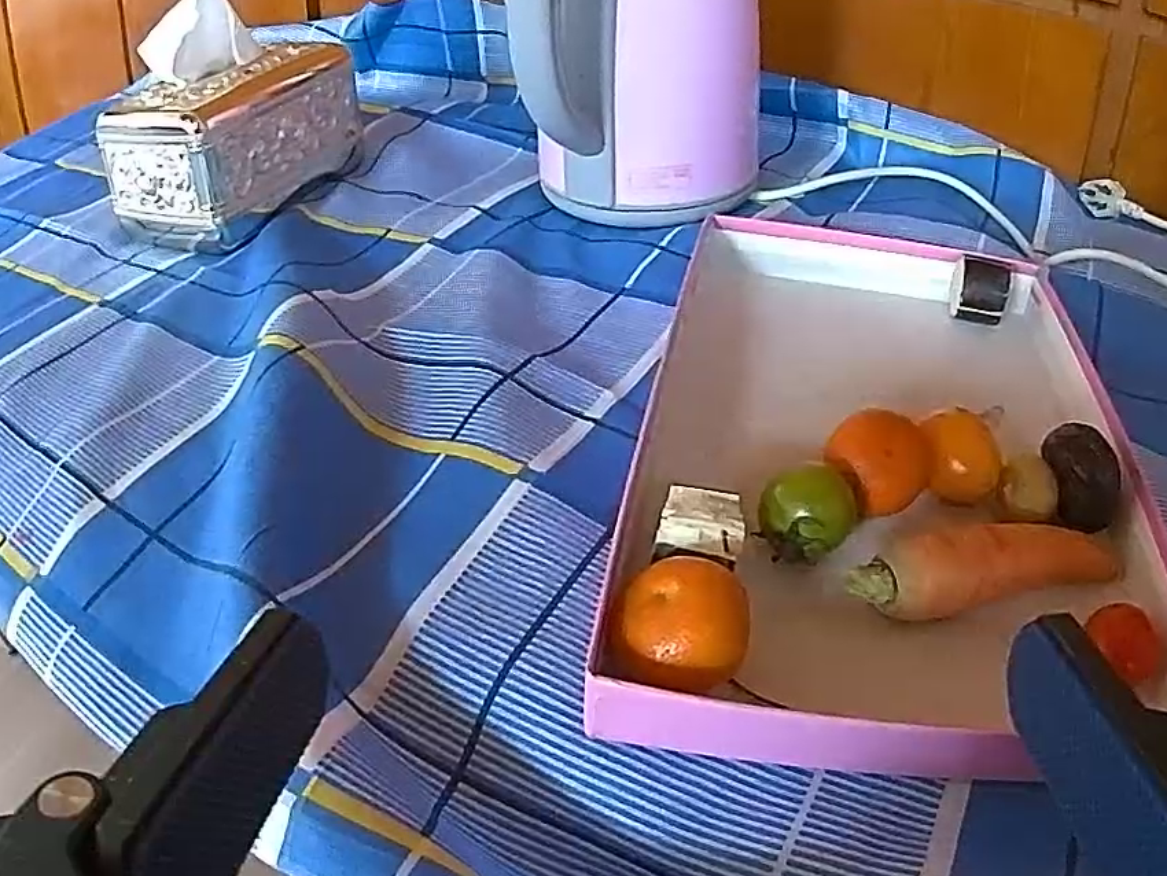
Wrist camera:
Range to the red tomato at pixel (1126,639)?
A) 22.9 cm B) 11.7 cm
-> A) 22.9 cm
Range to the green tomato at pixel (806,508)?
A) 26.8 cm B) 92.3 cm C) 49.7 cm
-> A) 26.8 cm
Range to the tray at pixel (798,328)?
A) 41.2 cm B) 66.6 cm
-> A) 41.2 cm
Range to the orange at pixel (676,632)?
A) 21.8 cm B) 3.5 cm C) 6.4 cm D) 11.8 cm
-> A) 21.8 cm
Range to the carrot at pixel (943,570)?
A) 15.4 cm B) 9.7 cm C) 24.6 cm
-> C) 24.6 cm
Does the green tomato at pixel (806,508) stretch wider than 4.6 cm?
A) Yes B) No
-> B) No
